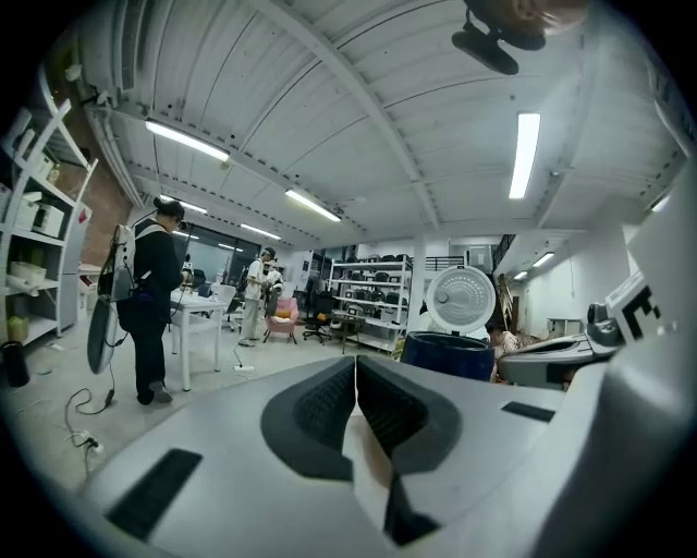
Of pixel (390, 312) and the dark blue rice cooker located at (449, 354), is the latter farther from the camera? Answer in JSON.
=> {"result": false}
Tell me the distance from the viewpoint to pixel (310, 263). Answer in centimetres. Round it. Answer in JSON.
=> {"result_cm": 505}
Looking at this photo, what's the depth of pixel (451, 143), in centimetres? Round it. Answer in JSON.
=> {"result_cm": 140}
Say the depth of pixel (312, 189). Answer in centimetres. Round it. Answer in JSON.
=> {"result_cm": 274}
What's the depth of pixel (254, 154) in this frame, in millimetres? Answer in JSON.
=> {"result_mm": 1891}
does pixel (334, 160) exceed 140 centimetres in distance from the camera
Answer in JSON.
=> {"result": true}
